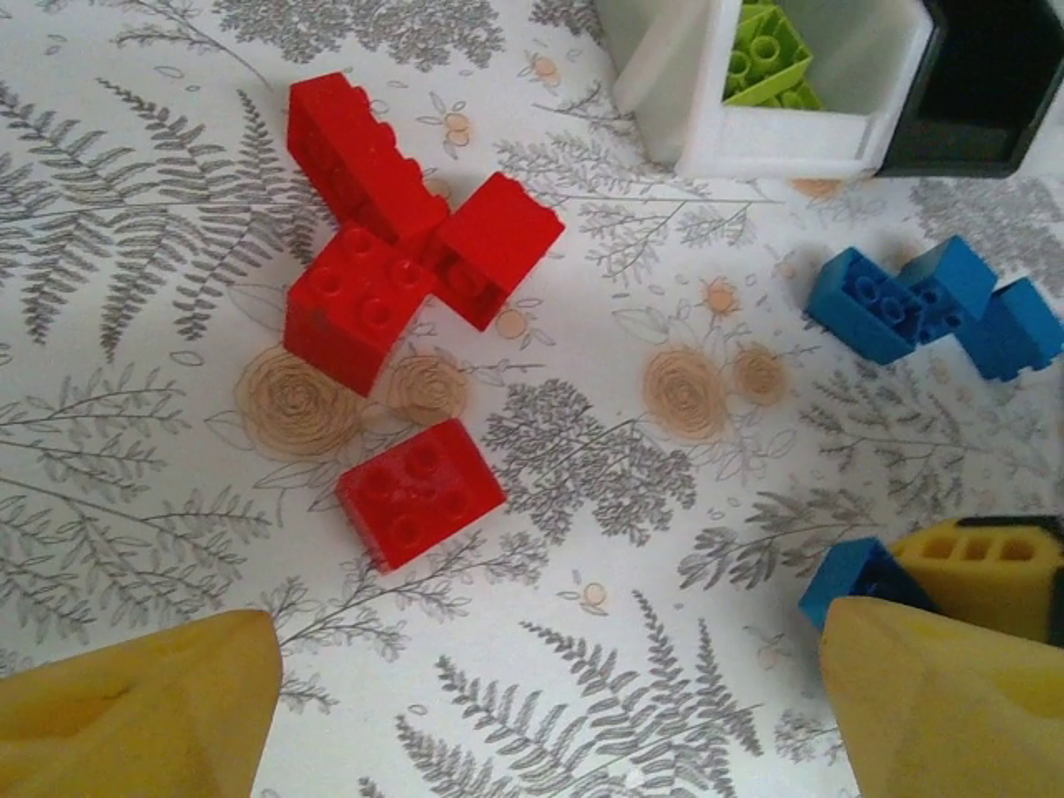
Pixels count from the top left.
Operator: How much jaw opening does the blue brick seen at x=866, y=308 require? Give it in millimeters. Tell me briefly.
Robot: 38 mm wide.
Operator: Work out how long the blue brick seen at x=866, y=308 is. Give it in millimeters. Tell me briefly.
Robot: Roughly 55 mm.
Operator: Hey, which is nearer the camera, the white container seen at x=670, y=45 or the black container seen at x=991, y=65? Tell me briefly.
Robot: The white container is nearer.
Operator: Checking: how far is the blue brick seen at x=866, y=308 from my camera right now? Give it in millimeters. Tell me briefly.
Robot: The depth is 301 mm.
